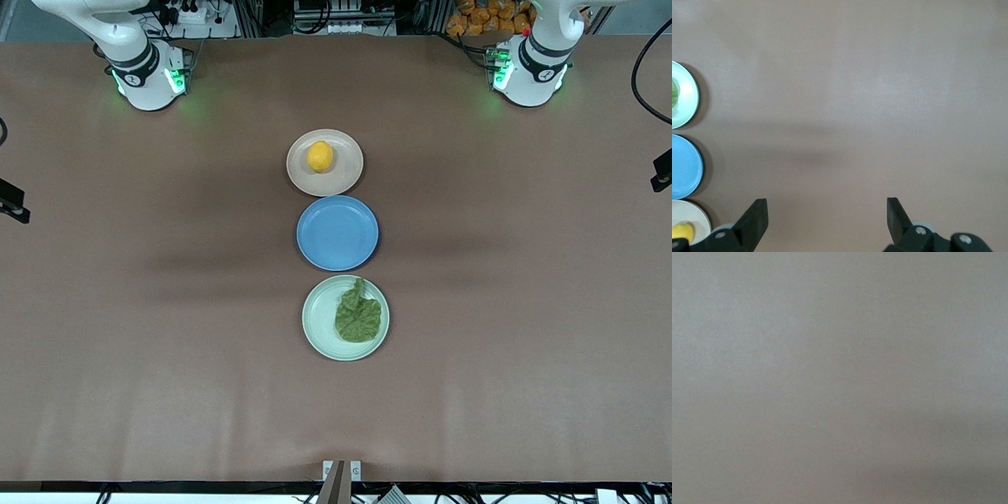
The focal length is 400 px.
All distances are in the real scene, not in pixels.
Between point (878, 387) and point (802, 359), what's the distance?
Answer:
124 mm
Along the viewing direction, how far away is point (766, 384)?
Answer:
612 mm
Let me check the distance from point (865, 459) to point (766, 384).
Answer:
193 mm
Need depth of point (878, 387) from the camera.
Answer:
615 mm
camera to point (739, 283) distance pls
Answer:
609 mm
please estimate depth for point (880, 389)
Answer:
616 mm
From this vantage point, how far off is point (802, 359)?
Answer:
613 mm
